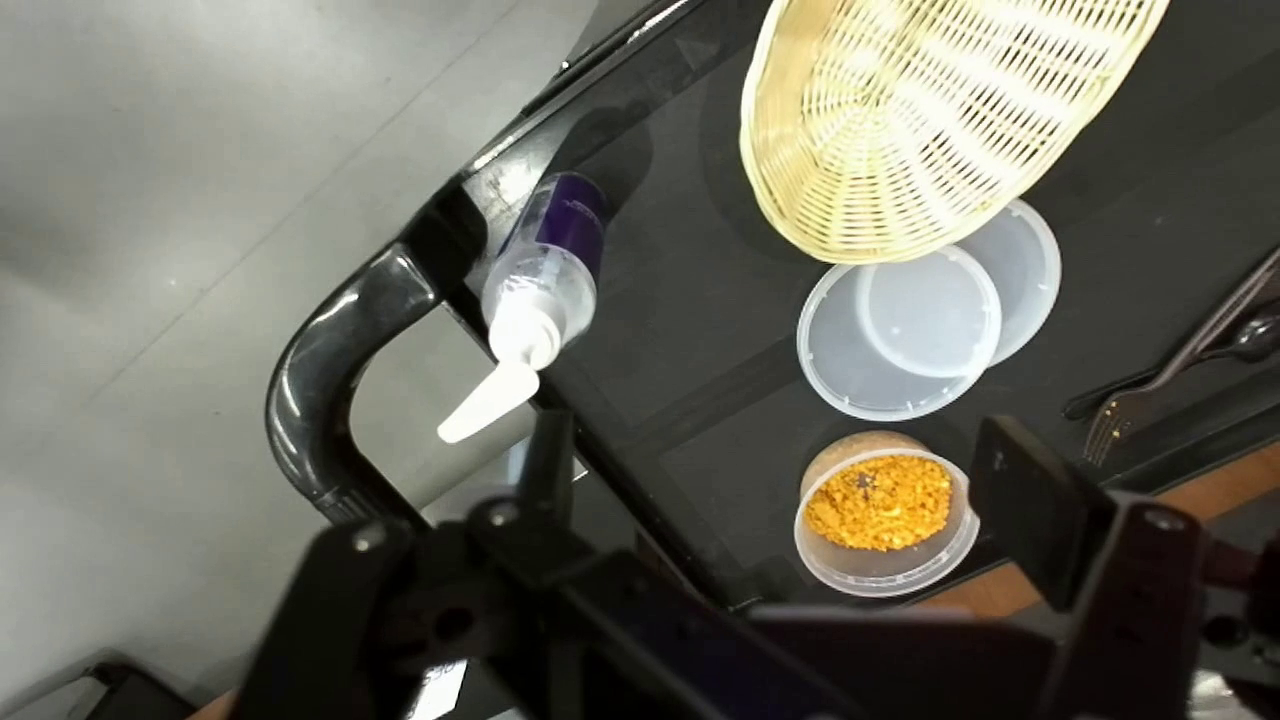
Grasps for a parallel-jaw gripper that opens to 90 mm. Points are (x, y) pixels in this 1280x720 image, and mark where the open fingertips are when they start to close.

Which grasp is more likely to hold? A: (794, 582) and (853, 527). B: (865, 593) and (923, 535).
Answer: A

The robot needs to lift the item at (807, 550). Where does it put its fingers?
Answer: [[889, 530], [898, 597]]

